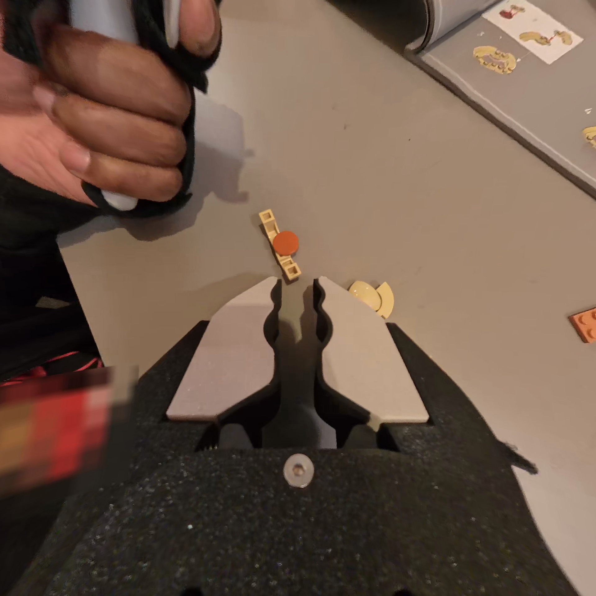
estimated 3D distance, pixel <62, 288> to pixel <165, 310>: 4 inches
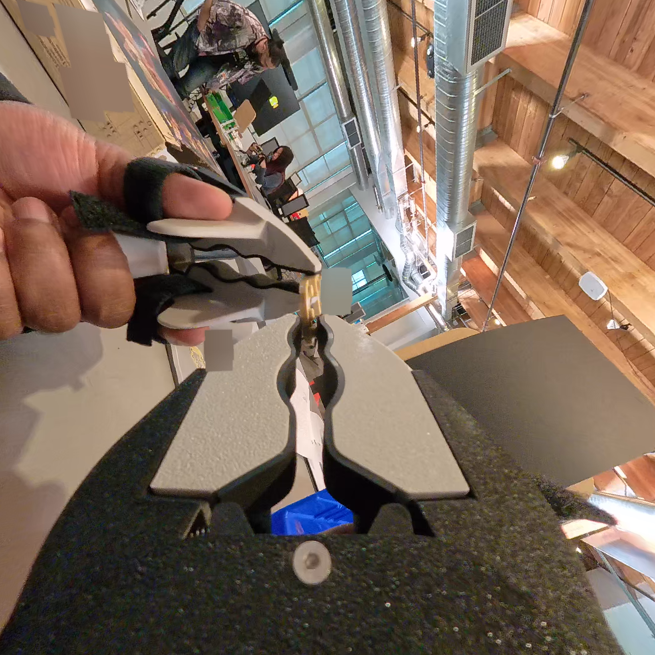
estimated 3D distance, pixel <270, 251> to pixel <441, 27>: 137 inches
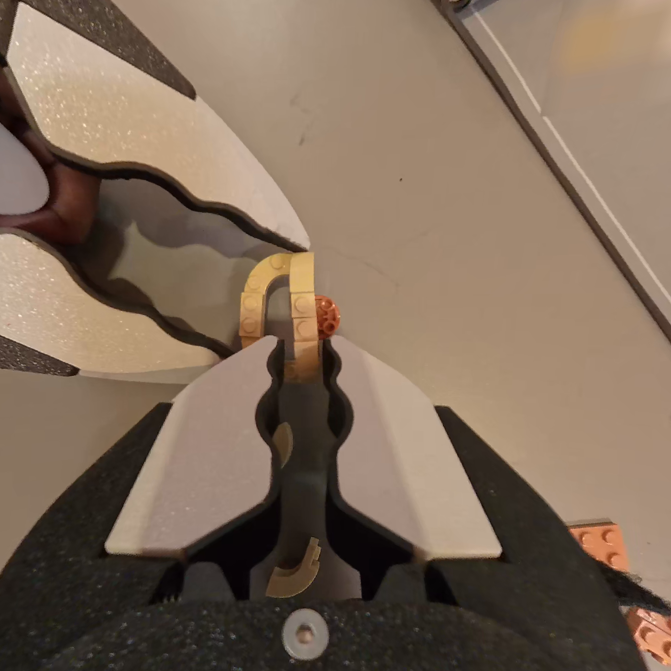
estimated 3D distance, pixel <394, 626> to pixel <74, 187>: 7 inches
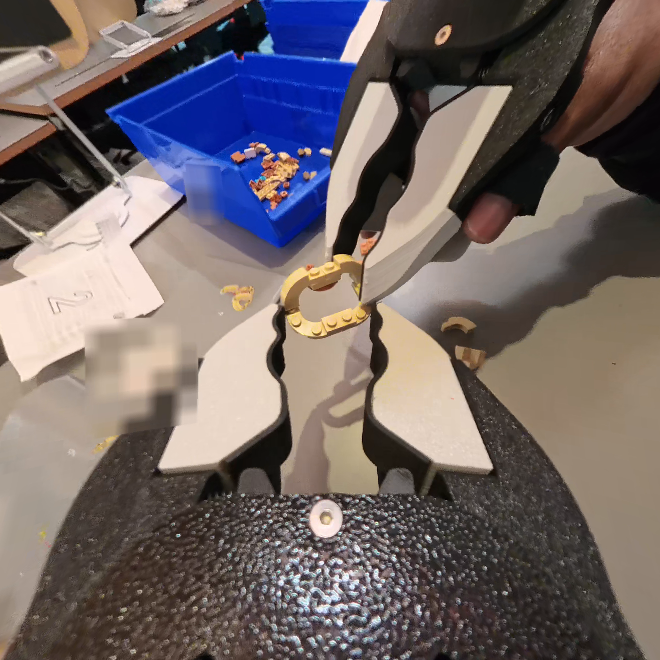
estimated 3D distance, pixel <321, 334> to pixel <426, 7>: 5 inches
